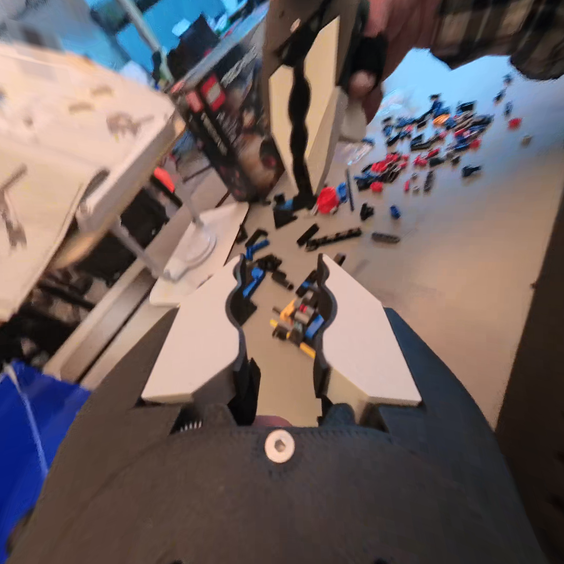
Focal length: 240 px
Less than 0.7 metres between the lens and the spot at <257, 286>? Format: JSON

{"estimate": true}

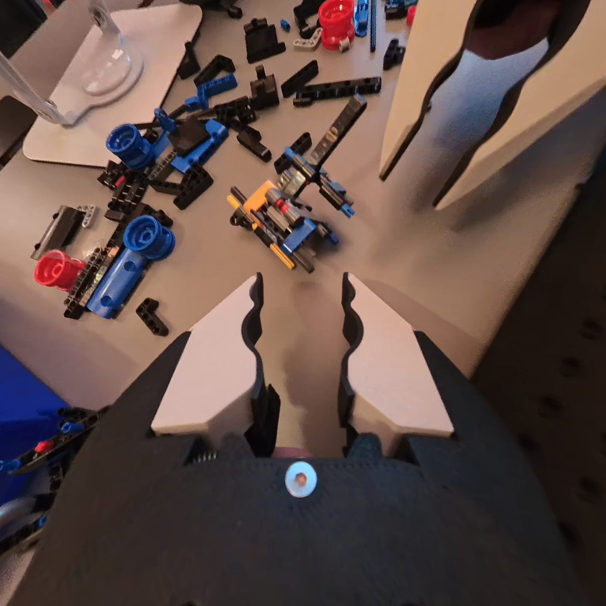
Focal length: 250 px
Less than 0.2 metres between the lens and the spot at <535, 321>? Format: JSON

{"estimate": true}

